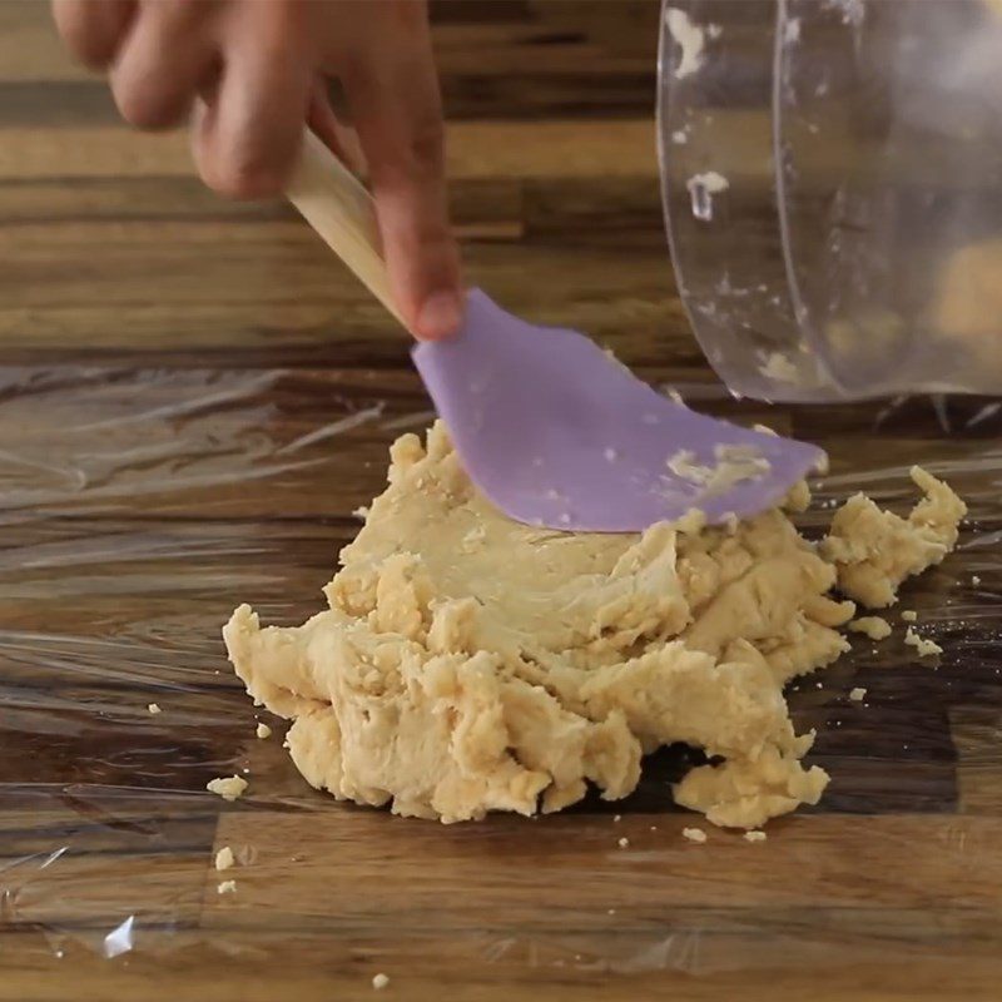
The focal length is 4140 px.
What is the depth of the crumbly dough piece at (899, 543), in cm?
93.2
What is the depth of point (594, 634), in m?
0.89
